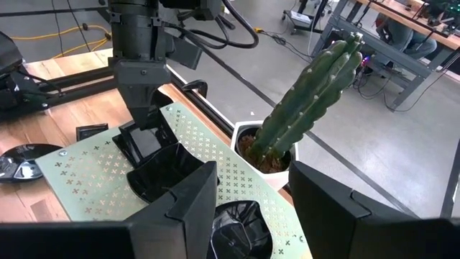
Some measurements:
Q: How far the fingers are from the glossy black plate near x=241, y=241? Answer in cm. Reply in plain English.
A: The glossy black plate near x=241, y=241 is located 19.2 centimetres from the end effector's fingertips.
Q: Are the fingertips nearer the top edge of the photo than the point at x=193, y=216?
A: Yes.
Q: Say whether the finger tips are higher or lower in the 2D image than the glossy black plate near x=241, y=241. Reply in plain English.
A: The finger tips are higher in the 2D image.
